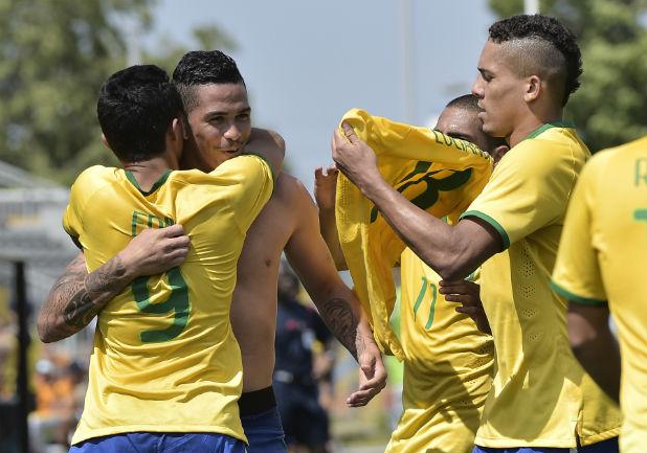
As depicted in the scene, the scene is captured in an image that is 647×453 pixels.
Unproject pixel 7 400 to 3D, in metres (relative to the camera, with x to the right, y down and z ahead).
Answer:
(-2.71, 1.49, 23.55)

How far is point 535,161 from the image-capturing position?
9375 mm

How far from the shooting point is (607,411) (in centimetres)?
941

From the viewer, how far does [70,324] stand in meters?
10.3

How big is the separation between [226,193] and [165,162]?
0.34 m

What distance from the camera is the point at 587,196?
755cm

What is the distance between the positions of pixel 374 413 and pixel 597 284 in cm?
4316

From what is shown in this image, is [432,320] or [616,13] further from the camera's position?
[616,13]

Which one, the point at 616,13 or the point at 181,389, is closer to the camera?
the point at 181,389

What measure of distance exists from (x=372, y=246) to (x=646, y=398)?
399cm

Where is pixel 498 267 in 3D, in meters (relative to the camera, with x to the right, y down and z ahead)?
(0.63, 0.15, 9.93)

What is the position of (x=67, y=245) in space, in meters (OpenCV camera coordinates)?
(-3.29, 0.24, 35.31)

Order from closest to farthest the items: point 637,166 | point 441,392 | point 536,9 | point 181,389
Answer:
point 637,166, point 181,389, point 441,392, point 536,9

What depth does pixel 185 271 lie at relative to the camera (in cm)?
998

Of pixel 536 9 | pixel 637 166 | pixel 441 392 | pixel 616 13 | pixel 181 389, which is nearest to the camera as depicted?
pixel 637 166

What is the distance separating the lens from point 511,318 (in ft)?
32.1

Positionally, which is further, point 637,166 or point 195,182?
point 195,182

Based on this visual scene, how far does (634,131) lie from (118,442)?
5673 centimetres

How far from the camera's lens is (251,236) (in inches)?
444

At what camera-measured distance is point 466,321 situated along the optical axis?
12.0 meters

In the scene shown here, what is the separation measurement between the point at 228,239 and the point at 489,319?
1009 mm

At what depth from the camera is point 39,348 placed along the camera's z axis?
3825 cm

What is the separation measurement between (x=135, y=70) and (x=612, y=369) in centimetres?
300
